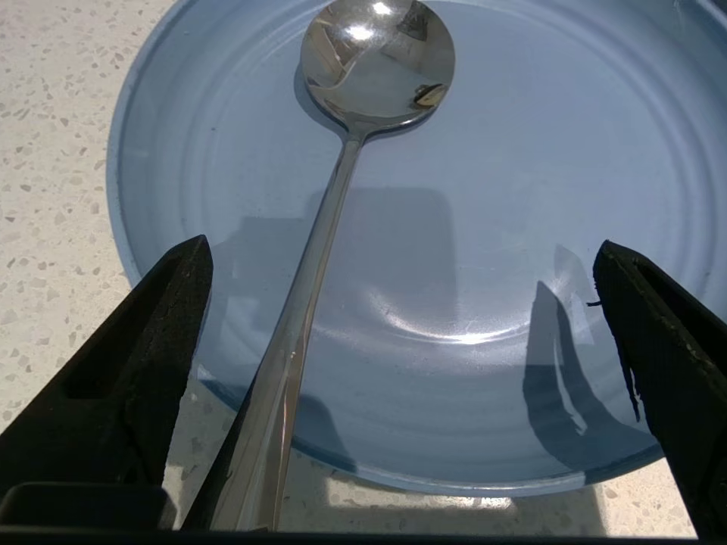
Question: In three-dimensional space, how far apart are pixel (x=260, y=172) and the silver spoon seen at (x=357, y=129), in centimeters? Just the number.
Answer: 3.5

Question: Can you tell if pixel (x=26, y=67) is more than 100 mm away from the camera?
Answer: Yes.

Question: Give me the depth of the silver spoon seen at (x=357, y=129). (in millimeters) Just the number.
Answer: 158

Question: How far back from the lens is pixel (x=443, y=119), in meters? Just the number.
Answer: 0.169

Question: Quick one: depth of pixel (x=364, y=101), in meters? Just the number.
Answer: 0.156

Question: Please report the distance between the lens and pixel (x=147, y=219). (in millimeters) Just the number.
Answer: 139

